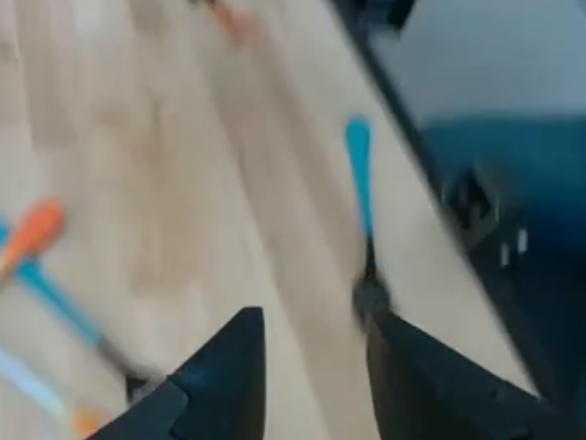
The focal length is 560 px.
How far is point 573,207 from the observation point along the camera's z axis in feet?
2.515

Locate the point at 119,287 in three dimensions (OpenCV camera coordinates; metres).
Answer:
(-0.106, 0.041, 0.332)

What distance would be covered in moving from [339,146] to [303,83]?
70 millimetres

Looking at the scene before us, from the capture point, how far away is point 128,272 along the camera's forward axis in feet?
1.114

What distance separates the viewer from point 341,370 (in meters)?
0.335

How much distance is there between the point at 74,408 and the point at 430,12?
1996 millimetres

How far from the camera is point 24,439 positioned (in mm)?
276

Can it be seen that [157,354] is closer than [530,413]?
No

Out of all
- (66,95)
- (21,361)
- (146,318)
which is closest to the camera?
(21,361)

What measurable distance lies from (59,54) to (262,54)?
16.2 centimetres

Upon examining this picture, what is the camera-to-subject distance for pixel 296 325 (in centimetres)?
34.5

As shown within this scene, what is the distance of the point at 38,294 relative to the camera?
31.9 centimetres

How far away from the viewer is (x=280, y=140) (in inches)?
16.72

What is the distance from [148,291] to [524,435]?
29.8cm

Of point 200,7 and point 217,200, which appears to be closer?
point 217,200

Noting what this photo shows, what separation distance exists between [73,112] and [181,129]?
3.09 inches

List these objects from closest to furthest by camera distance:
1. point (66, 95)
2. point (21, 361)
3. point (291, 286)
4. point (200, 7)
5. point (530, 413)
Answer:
point (530, 413), point (21, 361), point (291, 286), point (66, 95), point (200, 7)

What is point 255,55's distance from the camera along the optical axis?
0.470 m

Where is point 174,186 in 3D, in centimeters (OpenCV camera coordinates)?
(-8.2, -2.3, 38.1)

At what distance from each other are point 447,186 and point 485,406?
0.351 metres

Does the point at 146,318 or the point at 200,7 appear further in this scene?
the point at 200,7

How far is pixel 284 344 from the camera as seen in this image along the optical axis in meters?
0.336

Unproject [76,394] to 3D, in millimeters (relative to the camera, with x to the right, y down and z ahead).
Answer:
(-118, 95, 294)
